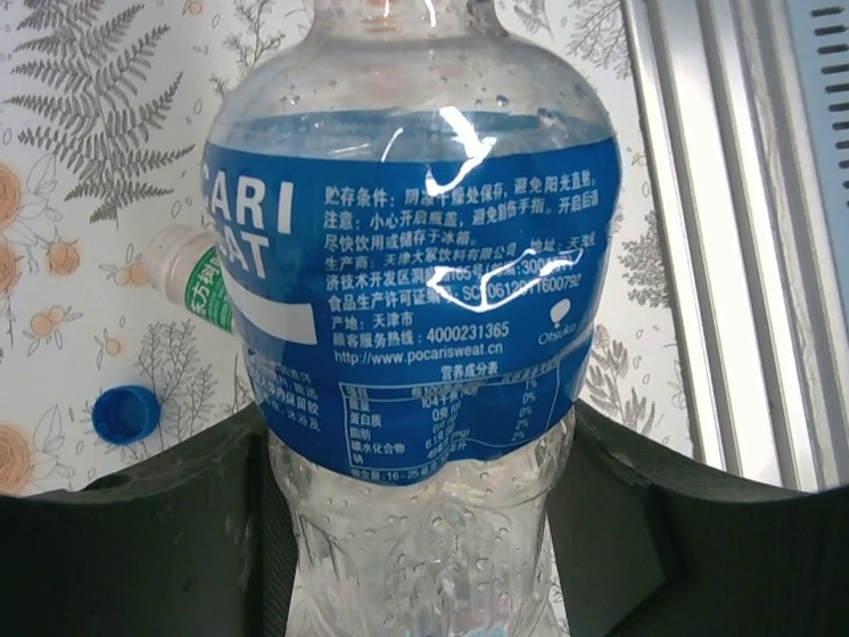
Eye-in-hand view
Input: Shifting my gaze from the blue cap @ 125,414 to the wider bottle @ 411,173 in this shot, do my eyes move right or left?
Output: right
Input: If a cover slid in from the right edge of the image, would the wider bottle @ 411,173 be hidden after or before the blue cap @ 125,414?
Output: before
